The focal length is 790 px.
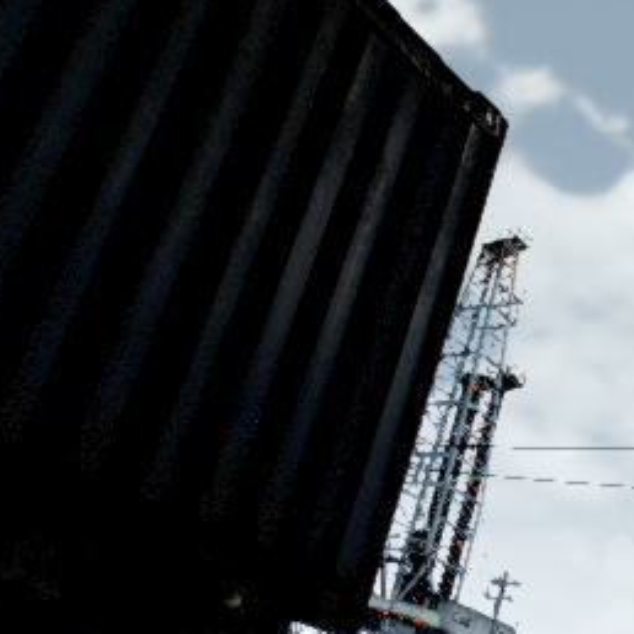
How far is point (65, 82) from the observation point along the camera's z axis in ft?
10.0

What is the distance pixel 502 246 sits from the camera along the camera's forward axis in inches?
2386

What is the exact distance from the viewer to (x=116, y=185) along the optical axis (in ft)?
10.3

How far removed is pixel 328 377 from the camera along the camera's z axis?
370cm

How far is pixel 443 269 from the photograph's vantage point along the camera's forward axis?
13.9 ft

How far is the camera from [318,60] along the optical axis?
390 cm

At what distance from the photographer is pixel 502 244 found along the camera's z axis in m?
59.9
